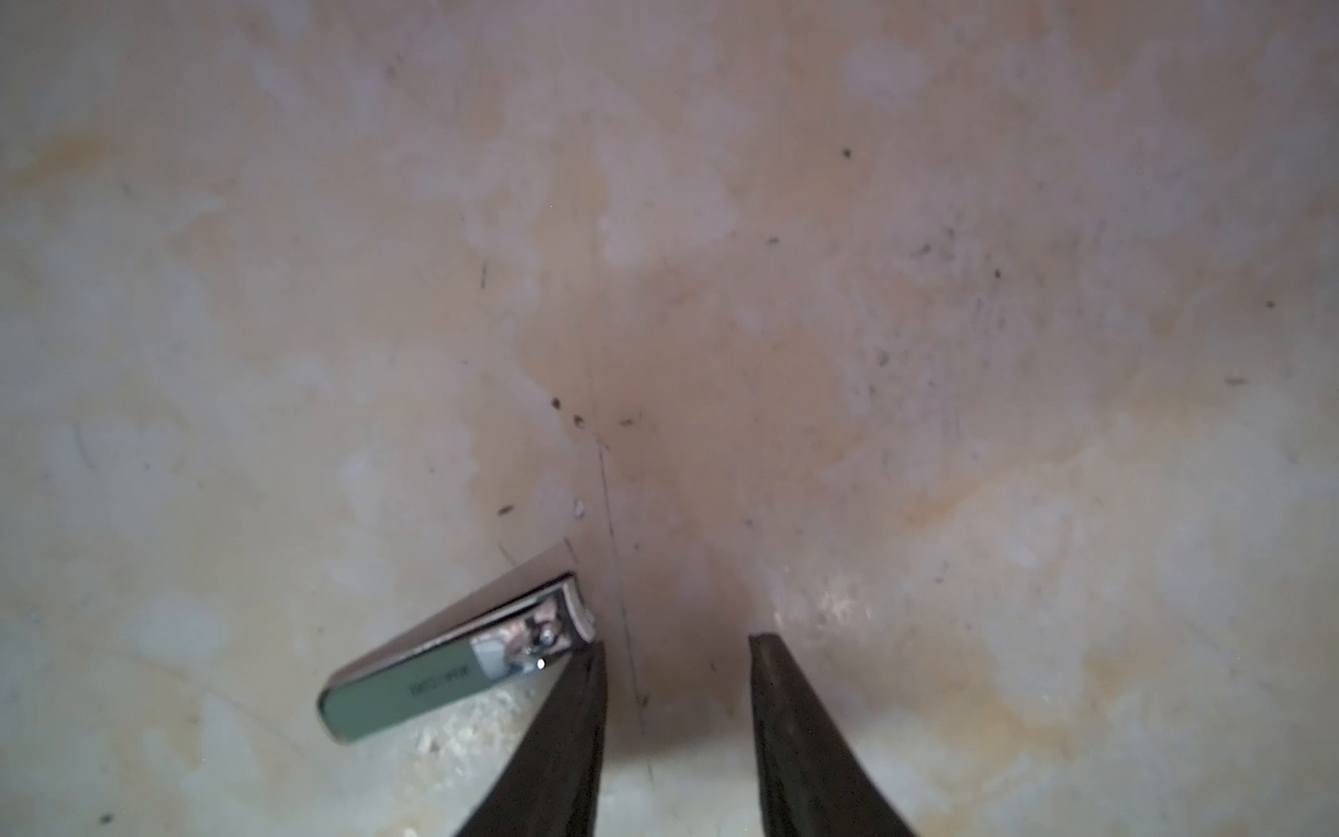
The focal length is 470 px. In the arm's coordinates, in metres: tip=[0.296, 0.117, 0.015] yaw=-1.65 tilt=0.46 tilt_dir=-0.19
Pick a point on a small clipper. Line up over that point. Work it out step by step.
Small clipper: pixel (481, 643)
Going straight down, the gripper lands at: (671, 661)
Gap right in the picture ≈ -0.040 m
Gap up in the picture ≈ 0.006 m
Picture right, in the arm's axes = (cos(yaw), sin(yaw)) = (cos(-1.65), sin(-1.65)) = (-0.079, -0.997)
Picture up, in the arm's axes = (-sin(yaw), cos(yaw)) = (0.997, -0.079)
Move = gap right * picture right + gap up * picture up = -0.040 * (-0.079, -0.997) + 0.006 * (0.997, -0.079) = (0.009, 0.039) m
New position = tip + move = (0.296, 0.117) + (0.009, 0.039) = (0.305, 0.156) m
Length of the move = sqrt(0.009^2 + 0.039^2) = 0.040 m
Lined up already (within 0.02 m)? 0.040 >= 0.02, so no
